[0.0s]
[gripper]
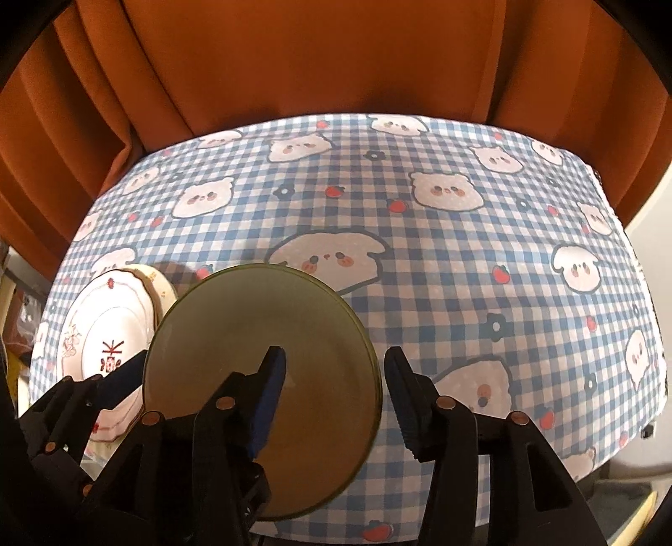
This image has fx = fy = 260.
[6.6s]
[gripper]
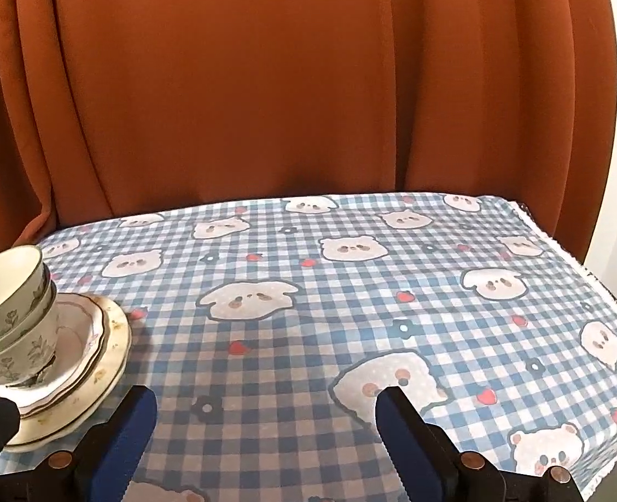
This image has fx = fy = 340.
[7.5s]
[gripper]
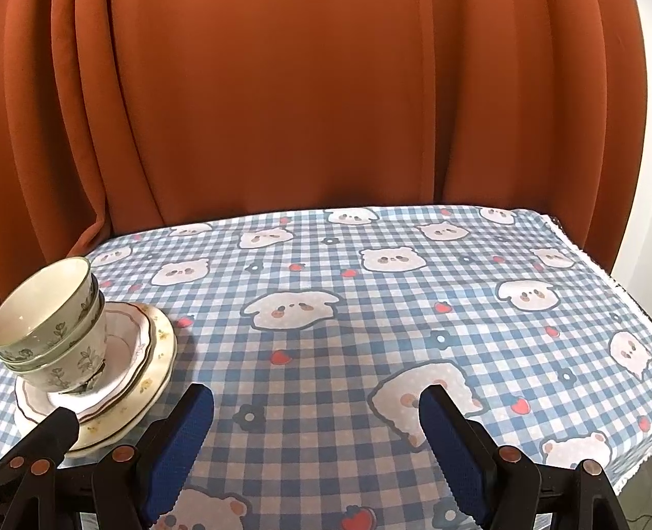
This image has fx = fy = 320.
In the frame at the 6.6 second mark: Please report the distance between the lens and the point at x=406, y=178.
As far as I can tell, the point at x=406, y=178 is 708 mm from the camera.
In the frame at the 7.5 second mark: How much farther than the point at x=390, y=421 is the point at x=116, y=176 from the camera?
Along the optical axis, the point at x=116, y=176 is offset behind the point at x=390, y=421 by 307 mm.
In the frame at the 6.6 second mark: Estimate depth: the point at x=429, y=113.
The point at x=429, y=113 has a depth from the camera of 626 mm.
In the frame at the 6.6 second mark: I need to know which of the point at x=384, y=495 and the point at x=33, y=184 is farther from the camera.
Comparing the point at x=33, y=184 and the point at x=384, y=495, the more distant object is the point at x=33, y=184.
